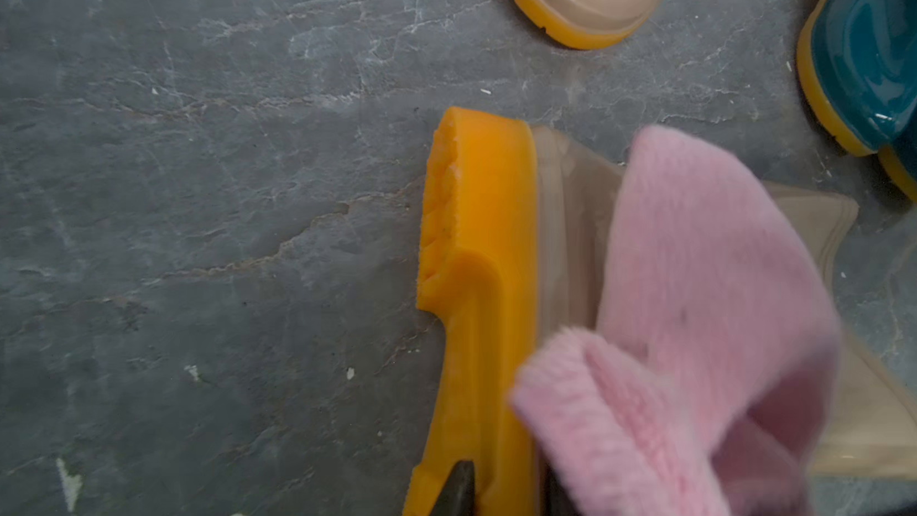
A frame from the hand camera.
One statement says the sole at [819, 103] is right of the image centre; another says it is left. Which should be accepted, the first or the second? Answer in JSON.
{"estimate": "the first"}
Which side of the image is free of the sole at [819, 103], right or left? Answer in JSON.
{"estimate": "left"}
